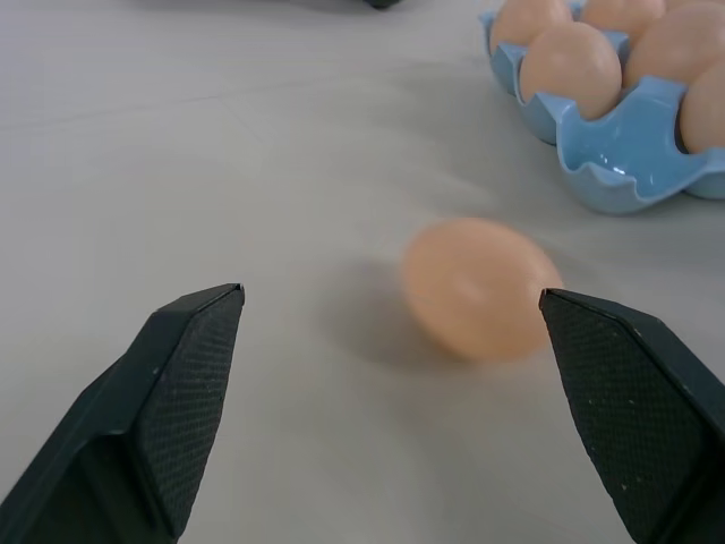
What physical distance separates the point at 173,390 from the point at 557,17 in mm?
222

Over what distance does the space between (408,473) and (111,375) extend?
7.0 cm

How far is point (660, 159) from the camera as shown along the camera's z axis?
0.540 ft

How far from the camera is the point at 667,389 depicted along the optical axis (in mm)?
62

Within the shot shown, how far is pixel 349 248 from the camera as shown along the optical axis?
6.28 inches

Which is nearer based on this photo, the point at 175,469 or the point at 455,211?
the point at 175,469

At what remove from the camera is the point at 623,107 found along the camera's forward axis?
0.173 meters

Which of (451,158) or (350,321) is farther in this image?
(451,158)

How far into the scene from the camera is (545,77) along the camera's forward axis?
0.185 meters

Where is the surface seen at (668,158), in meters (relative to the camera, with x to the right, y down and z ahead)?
(0.115, -0.043, 0.163)

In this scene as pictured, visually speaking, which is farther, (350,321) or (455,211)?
(455,211)

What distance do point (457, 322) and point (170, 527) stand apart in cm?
7.8

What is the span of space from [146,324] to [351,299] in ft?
0.253

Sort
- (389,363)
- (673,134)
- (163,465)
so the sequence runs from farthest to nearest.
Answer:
(673,134) > (389,363) > (163,465)

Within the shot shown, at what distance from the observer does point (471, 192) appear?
18.7 cm

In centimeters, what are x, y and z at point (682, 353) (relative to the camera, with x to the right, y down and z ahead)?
(4.9, 1.2, 6.6)

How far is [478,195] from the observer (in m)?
0.186

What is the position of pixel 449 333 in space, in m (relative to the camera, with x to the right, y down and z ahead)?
(0.024, 0.016, 0.118)

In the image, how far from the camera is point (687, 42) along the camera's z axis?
0.573 ft

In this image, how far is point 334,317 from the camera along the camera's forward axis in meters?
0.137

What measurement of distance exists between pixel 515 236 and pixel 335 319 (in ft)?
0.192

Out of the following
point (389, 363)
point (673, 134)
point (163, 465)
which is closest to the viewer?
point (163, 465)
